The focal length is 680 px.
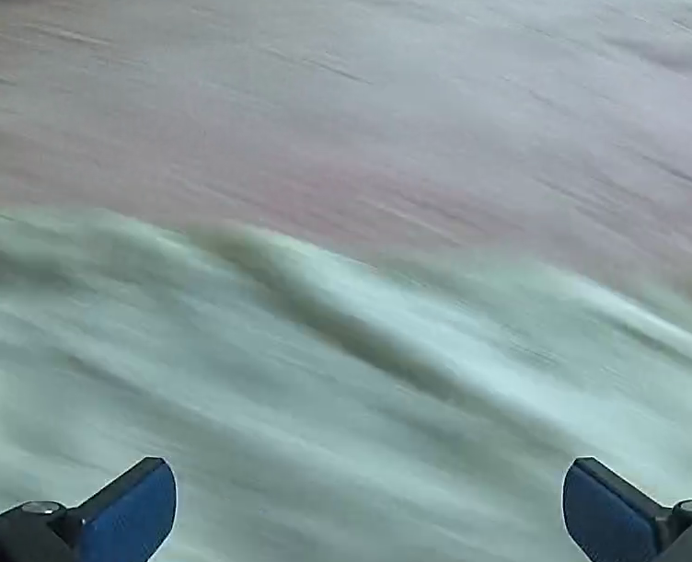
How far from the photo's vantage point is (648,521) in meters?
0.09

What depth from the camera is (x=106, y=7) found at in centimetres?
50.9

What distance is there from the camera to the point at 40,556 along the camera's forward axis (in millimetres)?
73

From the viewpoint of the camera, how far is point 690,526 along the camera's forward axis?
0.08 meters
